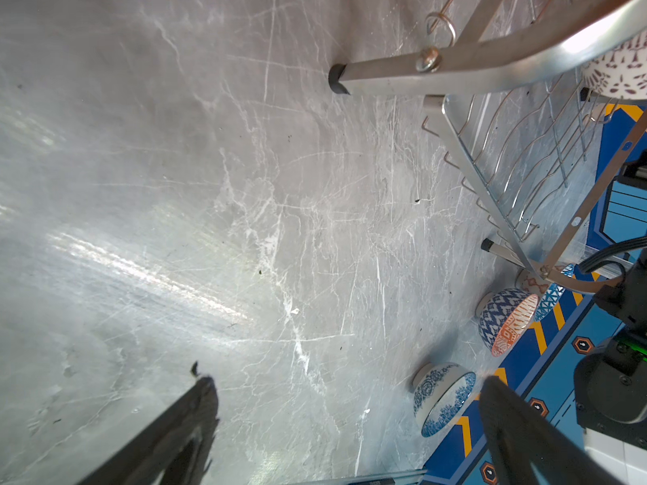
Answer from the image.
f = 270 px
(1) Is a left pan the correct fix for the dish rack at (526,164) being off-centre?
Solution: no
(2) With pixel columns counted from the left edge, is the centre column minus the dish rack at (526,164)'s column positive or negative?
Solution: negative
